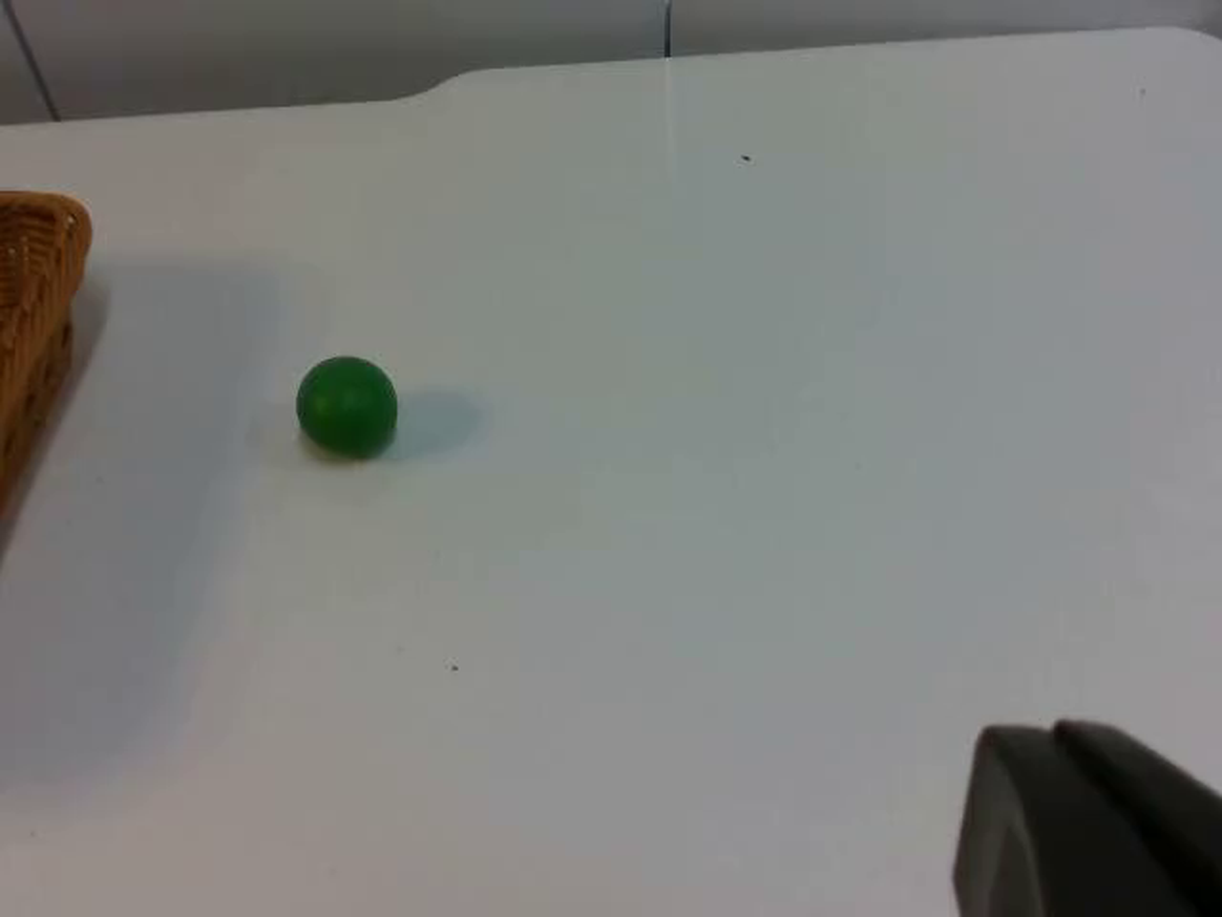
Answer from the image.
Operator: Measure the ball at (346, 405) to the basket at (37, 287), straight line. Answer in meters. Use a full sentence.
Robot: The distance of the ball at (346, 405) from the basket at (37, 287) is about 0.137 m.
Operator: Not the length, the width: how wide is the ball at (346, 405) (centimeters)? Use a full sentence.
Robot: A gripper closing on the ball at (346, 405) needs an opening of about 4.3 cm.
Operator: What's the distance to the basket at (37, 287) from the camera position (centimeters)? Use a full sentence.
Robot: The camera is separated from the basket at (37, 287) by 49.2 cm.
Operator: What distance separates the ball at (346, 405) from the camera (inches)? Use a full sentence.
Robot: From the viewpoint of this photo, the ball at (346, 405) is 19.4 in away.
